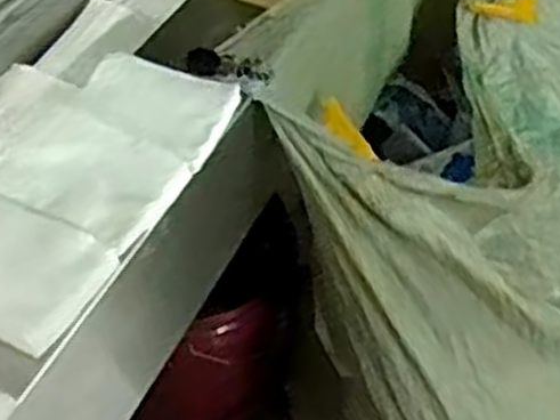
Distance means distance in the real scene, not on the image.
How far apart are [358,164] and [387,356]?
0.264 metres

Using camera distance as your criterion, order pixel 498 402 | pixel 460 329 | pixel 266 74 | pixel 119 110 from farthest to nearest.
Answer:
pixel 498 402 → pixel 460 329 → pixel 266 74 → pixel 119 110

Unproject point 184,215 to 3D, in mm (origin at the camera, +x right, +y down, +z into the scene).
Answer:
(-137, 6, 1246)

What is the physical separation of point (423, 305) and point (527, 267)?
7.16 inches

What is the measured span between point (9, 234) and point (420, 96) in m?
0.760

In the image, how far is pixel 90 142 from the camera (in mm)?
536

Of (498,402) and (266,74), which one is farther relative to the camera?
(498,402)

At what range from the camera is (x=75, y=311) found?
0.474m

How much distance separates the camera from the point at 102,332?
4.186ft

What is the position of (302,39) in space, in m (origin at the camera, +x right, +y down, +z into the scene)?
(0.018, -0.136, 0.672)

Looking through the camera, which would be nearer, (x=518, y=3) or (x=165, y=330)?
(x=518, y=3)

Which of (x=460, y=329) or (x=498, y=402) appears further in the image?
(x=498, y=402)

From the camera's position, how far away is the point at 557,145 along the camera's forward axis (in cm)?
104.1

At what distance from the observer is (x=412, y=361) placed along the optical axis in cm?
85.1

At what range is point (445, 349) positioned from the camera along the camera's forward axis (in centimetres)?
85.8

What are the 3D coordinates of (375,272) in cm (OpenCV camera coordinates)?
(8.5, 5.5, 75.6)

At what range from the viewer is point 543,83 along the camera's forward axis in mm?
1059

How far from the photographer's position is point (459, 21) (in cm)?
102.1

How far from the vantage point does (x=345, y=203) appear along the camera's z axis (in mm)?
705

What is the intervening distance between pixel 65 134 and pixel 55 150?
0.013 meters

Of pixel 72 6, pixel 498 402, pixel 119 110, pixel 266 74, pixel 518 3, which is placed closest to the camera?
pixel 119 110

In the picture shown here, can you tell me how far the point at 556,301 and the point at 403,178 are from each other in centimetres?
28.1

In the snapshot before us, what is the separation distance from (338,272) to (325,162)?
0.144 metres
